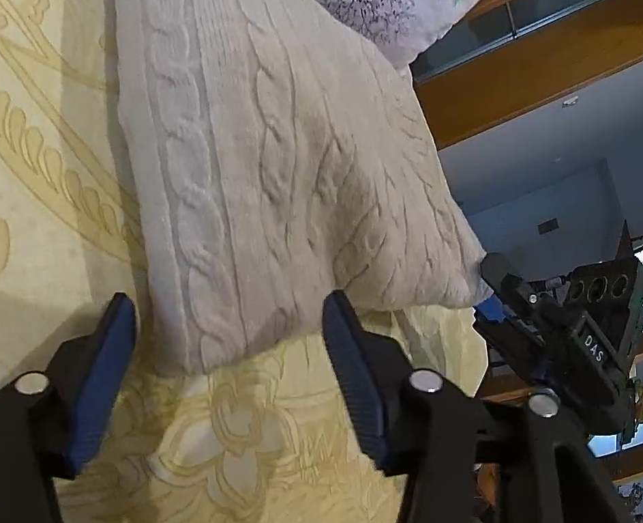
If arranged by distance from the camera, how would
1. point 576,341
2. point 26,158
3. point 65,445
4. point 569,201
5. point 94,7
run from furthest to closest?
point 569,201, point 576,341, point 94,7, point 26,158, point 65,445

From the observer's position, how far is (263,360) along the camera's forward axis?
177 millimetres

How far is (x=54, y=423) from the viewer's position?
0.213ft

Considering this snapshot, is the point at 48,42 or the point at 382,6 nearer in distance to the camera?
the point at 48,42

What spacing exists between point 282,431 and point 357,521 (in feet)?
0.30

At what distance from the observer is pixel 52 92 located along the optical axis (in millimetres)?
109

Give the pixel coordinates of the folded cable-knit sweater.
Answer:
(268, 135)

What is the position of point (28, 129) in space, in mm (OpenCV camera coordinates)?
(-88, -38, 100)

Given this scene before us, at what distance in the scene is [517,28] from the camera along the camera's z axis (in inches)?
56.33

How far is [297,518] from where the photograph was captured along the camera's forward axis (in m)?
0.17

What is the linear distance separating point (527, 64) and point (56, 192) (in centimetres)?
181.1

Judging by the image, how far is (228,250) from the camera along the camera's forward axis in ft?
0.40

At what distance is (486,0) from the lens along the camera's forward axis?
2.182ft

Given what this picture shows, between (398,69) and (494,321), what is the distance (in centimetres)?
29.4

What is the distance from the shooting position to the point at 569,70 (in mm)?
1365

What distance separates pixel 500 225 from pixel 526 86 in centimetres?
347.1

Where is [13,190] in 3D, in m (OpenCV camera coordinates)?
(-0.085, -0.018, 0.093)
